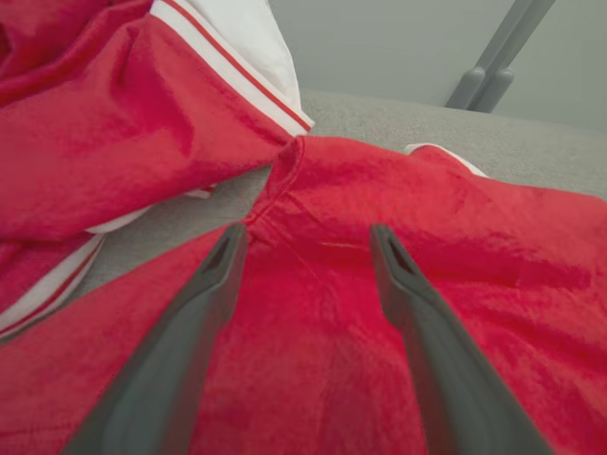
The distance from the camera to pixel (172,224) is 15.1 cm.
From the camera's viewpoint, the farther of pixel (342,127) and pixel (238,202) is pixel (342,127).
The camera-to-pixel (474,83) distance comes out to 50.4 cm.
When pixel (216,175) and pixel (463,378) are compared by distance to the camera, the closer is pixel (463,378).
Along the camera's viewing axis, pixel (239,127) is 14.4 cm out.
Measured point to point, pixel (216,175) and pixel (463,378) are 11.3 cm apart.
